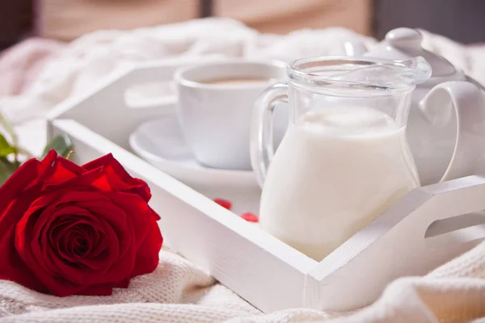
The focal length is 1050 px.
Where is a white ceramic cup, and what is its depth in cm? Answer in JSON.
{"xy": [224, 109], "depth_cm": 81.7}
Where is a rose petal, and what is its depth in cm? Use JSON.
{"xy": [119, 177], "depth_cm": 67.6}
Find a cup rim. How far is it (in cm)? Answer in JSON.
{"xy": [225, 63], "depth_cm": 89.9}
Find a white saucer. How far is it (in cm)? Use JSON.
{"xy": [186, 166], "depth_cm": 79.3}
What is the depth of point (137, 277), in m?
0.675
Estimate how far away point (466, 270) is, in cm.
61.4
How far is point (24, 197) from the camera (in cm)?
66.2
